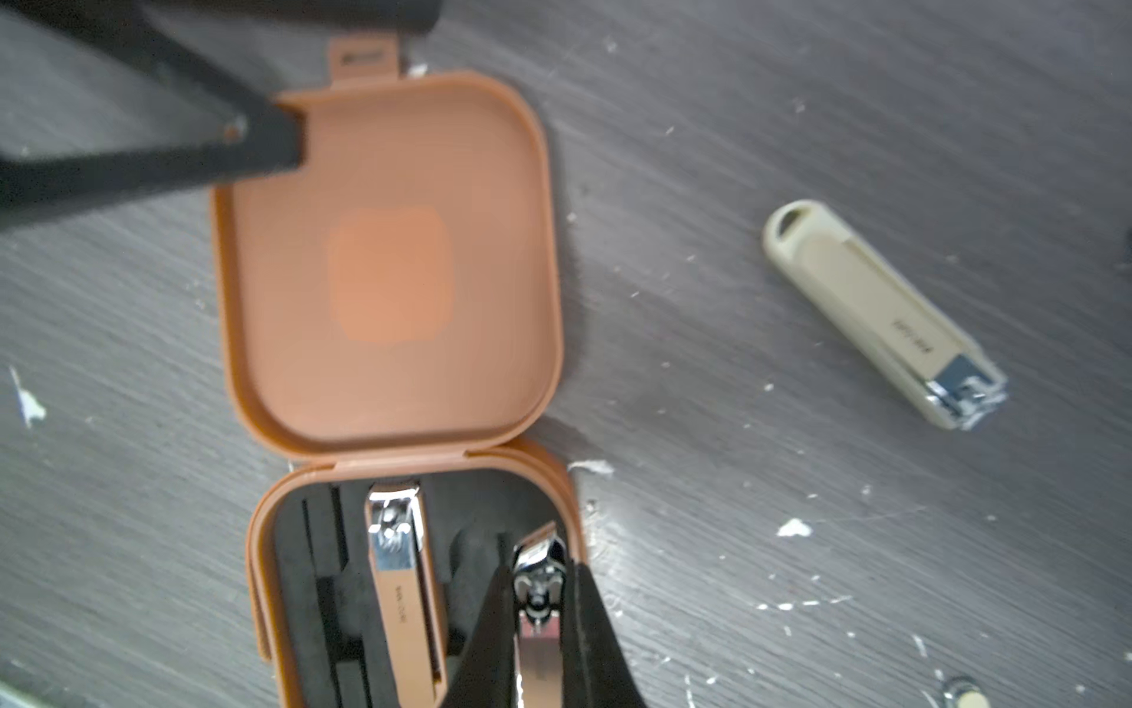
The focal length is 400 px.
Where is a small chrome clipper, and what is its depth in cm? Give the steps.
Location: (925, 355)
Endpoints: (781, 208), (985, 415)
Apparent size = sqrt((985 - 781)^2 + (415 - 208)^2) = 291 px
Real size ≈ 8.4 cm
Depth = focal length * real size / apparent size = 400 * 8.4 / 291 = 11.5 cm
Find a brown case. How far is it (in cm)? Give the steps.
Location: (387, 269)
Endpoints: (227, 381), (562, 349)
Apparent size = sqrt((562 - 227)^2 + (381 - 349)^2) = 337 px
Real size ≈ 10.9 cm
Depth = focal length * real size / apparent size = 400 * 10.9 / 337 = 12.9 cm
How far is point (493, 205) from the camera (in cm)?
12.6
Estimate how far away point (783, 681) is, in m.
0.148
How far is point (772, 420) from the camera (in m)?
0.136
